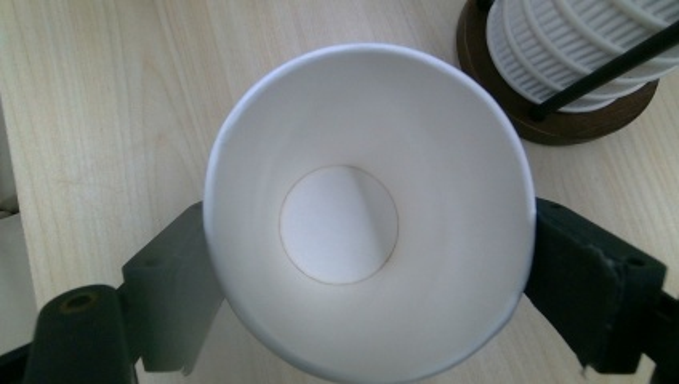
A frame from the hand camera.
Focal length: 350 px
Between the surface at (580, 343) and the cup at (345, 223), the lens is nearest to the surface at (580, 343).
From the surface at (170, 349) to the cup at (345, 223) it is 10 cm.
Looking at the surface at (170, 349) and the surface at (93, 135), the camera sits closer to the surface at (170, 349).
